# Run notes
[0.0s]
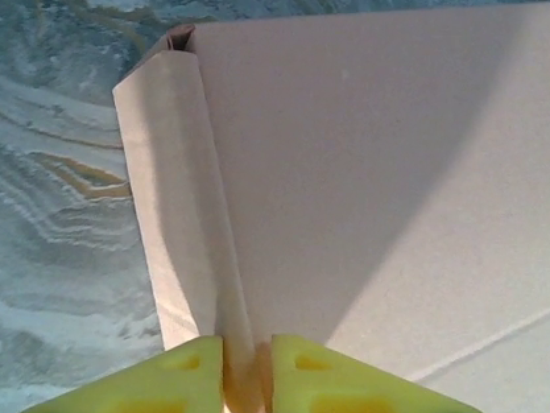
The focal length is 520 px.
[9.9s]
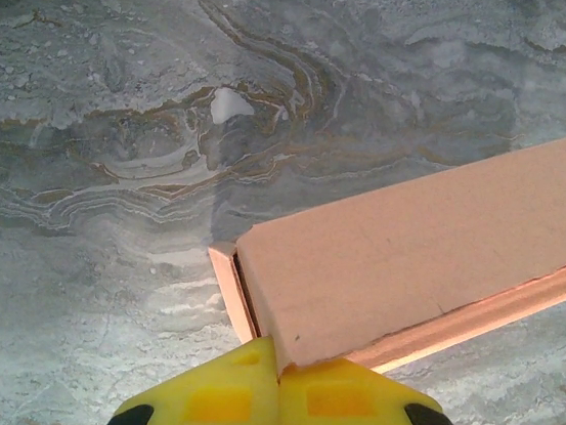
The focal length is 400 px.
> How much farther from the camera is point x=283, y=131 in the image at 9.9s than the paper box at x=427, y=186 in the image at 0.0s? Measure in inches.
3.7 inches
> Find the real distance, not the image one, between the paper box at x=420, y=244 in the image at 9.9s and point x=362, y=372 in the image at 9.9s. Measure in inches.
Approx. 1.4 inches
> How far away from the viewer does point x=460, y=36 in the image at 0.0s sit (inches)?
Approx. 4.8 inches
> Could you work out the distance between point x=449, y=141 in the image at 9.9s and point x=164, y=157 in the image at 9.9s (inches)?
Approx. 6.2 inches
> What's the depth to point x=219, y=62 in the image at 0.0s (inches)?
Approx. 3.5 inches
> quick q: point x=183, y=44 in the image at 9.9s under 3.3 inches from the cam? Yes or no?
No
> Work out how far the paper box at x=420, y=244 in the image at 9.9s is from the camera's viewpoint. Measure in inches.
Approx. 3.8 inches
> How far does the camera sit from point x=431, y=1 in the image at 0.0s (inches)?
Approx. 7.9 inches
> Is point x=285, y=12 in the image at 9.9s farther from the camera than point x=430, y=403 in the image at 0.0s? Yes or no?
Yes
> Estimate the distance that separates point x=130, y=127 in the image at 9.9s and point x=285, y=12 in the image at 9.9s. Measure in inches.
Approx. 4.1 inches
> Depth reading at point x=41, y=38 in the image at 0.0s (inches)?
Approx. 4.2 inches
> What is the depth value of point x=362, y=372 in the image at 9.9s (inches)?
Approx. 2.9 inches
